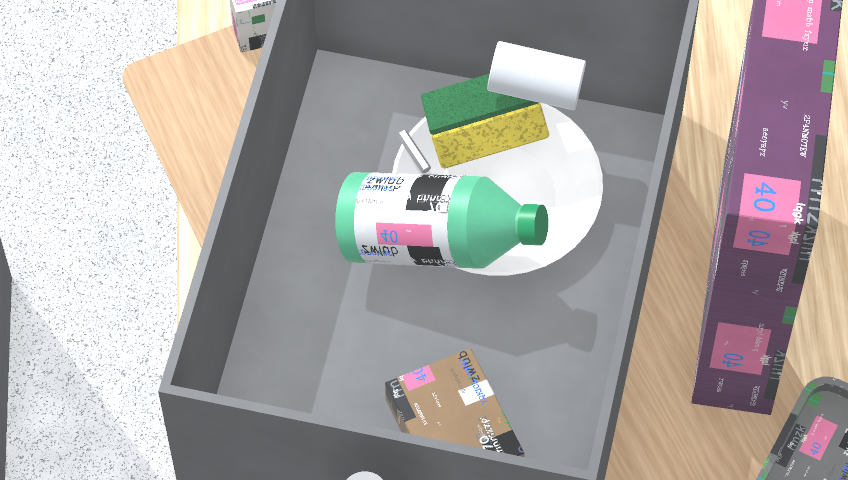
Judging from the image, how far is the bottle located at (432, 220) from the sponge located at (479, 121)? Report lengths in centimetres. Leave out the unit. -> 11
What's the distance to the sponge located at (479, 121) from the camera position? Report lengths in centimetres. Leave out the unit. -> 205
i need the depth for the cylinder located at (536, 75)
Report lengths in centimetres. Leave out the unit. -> 201
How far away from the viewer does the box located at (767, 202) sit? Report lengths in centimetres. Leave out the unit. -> 177
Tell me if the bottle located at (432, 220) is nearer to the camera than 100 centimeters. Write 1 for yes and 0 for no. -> 0
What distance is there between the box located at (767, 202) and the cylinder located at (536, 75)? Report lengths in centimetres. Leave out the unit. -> 29
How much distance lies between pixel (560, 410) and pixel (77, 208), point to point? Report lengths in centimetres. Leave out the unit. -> 119
